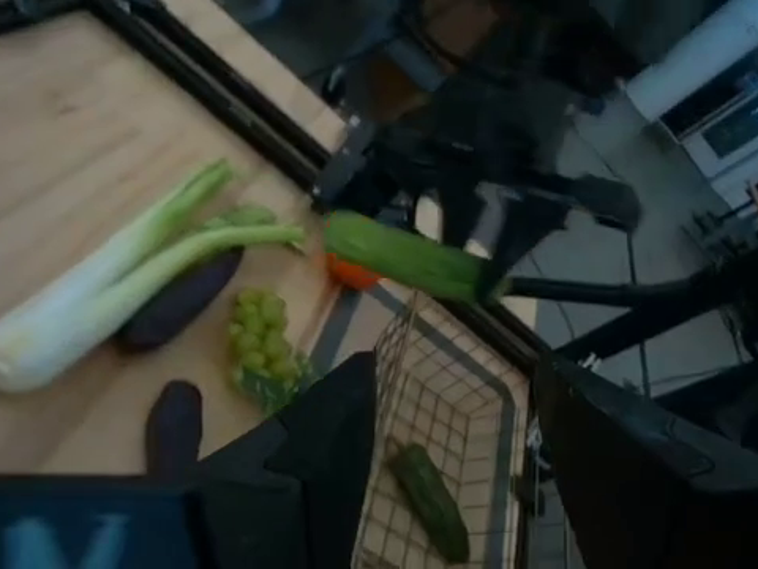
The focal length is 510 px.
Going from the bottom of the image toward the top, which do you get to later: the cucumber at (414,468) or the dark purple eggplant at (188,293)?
The dark purple eggplant.
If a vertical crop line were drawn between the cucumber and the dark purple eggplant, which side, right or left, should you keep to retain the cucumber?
Right.
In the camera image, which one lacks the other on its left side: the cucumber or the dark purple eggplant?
The dark purple eggplant.
